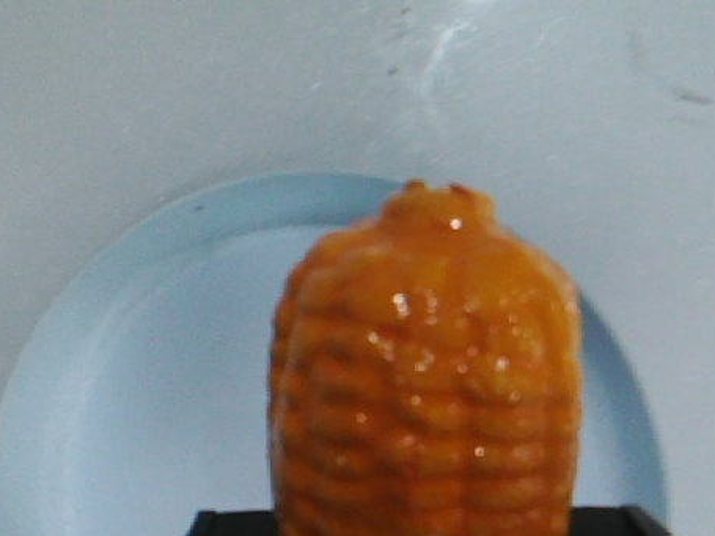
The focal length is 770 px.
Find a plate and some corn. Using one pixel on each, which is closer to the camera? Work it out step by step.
Plate: pixel (131, 423), depth: about 23.0 cm
Corn: pixel (423, 376), depth: about 8.7 cm
Comparison: 8.7 < 23.0
Answer: corn
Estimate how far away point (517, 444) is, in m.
0.090
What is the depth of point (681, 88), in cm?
23.6
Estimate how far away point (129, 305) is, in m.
0.230
